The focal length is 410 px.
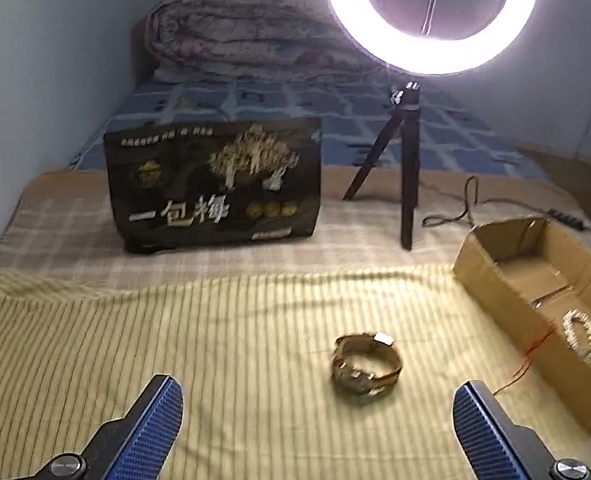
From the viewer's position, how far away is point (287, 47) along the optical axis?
1.113 meters

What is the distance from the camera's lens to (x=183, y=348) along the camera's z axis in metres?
0.354

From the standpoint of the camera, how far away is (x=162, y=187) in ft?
1.411

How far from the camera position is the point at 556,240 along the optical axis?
0.474 meters

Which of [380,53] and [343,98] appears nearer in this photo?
[380,53]

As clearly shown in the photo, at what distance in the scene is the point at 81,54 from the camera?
0.691 meters

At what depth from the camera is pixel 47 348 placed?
1.074 feet

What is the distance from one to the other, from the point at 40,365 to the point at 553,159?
7.734 feet

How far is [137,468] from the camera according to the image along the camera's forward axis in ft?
0.258

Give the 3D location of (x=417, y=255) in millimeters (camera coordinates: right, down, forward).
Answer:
(153, 18, 503)

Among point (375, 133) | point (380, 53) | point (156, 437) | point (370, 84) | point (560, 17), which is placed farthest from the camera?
point (560, 17)

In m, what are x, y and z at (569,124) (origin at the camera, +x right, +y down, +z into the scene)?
(1.503, -0.679, 1.855)

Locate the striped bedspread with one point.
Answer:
(59,361)

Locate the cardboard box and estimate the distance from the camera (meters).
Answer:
[519, 307], 0.356 meters

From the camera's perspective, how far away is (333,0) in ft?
1.195

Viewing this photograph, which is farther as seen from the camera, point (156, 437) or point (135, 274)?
point (135, 274)

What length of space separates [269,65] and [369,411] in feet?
3.475

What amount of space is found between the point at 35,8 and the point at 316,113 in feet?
2.182

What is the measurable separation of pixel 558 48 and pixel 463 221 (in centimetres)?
176.4
